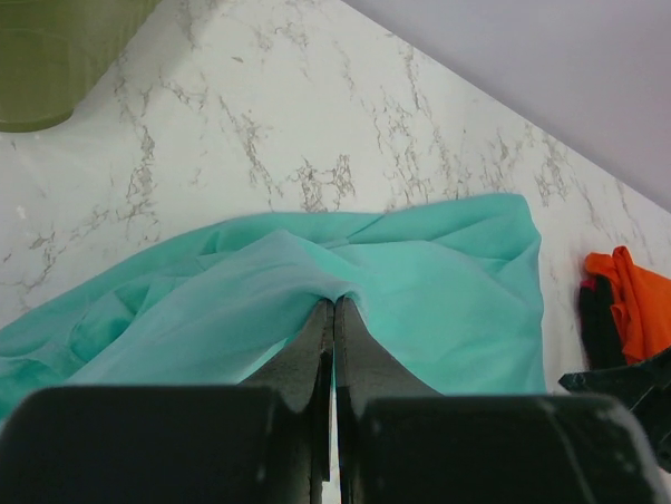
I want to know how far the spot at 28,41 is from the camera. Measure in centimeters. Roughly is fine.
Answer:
25 cm
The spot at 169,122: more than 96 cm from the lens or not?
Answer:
No
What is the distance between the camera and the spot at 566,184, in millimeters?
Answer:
646 mm
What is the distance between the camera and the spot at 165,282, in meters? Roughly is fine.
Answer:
0.32 m
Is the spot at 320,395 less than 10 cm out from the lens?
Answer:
Yes
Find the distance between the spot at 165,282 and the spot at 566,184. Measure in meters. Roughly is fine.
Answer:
0.58 m
